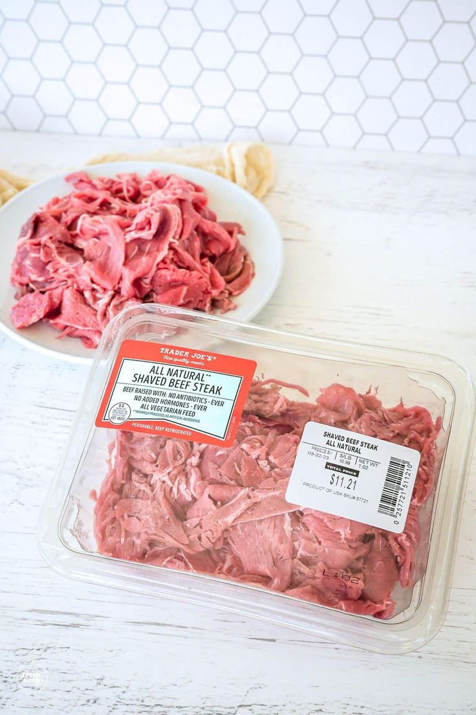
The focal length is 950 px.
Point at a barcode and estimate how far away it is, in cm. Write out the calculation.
Location: (392, 487)
Endpoints: (386, 514), (398, 459)
Size in the image = √((398 - 386)² + (514 - 459)²) = 56 px
Real size ≈ 3.3 cm
Distance = focal length × real size / size in the image = 950 × 3.3 / 56 = 56.0 cm
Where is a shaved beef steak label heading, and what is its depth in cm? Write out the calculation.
Location: (176, 392)
Endpoints: (105, 389), (246, 396)
Size in the image = √((246 - 105)² + (396 - 389)²) = 141 px
Real size ≈ 8.7 cm
Distance = focal length × real size / size in the image = 950 × 8.7 / 141 = 58.6 cm
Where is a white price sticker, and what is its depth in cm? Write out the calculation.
Location: (353, 476)
Endpoints: (295, 460), (411, 493)
Size in the image = √((411 - 295)² + (493 - 460)²) = 121 px
Real size ≈ 7.0 cm
Distance = focal length × real size / size in the image = 950 × 7.0 / 121 = 55.0 cm
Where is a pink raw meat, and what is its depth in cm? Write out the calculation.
Location: (254, 502)
Endpoints: (91, 494), (420, 506)
Size in the image = √((420 - 91)² + (506 - 494)²) = 329 px
Real size ≈ 19.5 cm
Distance = focal length × real size / size in the image = 950 × 19.5 / 329 = 56.3 cm
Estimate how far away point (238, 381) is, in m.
0.59
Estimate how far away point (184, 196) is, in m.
0.73
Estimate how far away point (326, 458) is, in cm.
56.0
